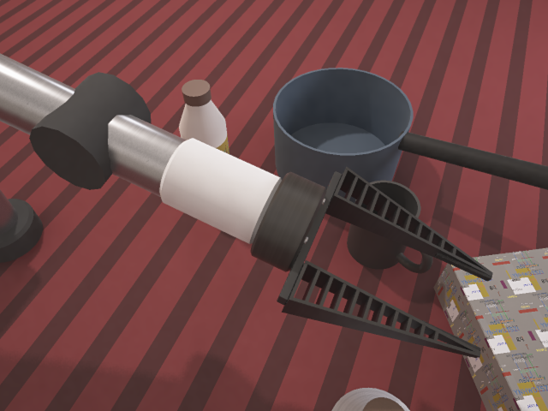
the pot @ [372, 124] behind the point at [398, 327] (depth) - 7 inches
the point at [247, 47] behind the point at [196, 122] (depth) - 13 inches
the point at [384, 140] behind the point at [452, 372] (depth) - 8 inches
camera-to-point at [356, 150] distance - 24 inches
